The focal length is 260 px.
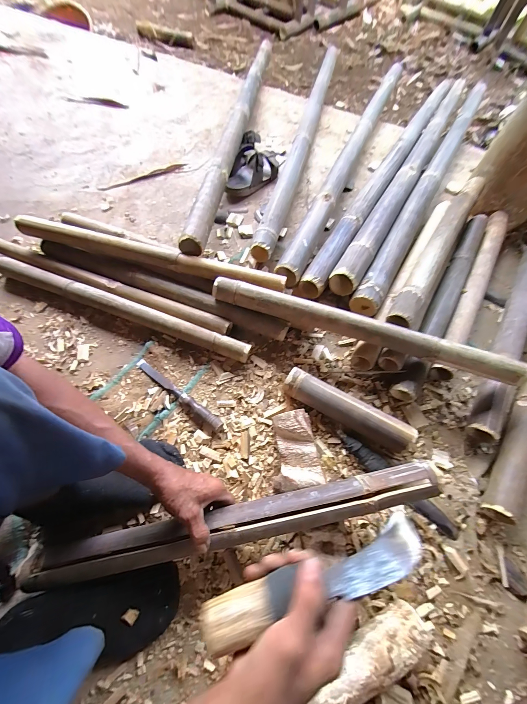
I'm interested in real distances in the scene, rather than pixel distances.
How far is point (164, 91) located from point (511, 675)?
1.91 m

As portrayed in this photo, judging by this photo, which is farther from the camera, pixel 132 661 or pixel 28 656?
pixel 132 661

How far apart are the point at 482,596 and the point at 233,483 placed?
18.40 inches

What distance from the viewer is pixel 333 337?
654 millimetres

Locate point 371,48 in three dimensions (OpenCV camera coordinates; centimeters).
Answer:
(71.0, -197.3, 183.3)

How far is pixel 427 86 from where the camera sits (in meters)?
1.67

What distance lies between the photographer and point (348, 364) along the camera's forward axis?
2.018ft

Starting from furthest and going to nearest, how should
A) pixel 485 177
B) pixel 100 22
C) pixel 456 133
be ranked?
pixel 100 22
pixel 456 133
pixel 485 177

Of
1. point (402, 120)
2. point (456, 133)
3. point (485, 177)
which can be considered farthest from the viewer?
point (402, 120)

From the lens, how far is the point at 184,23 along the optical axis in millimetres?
1879

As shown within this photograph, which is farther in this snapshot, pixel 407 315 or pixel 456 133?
pixel 456 133

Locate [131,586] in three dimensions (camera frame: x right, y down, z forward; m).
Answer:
(-0.208, 0.372, 0.398)

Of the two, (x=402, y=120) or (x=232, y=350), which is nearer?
(x=232, y=350)

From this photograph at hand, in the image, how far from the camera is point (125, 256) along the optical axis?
2.085ft

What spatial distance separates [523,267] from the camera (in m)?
0.73

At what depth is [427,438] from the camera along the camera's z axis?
54.9 centimetres

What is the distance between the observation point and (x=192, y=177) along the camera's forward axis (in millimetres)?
904

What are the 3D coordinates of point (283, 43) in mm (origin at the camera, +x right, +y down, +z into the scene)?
(124, -1878, 1724)

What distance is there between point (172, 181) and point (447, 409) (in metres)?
1.01

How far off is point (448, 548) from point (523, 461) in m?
0.22

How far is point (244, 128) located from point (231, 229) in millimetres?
373

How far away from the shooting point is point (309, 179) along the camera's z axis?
92.5 centimetres

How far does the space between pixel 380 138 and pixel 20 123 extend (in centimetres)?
131.7
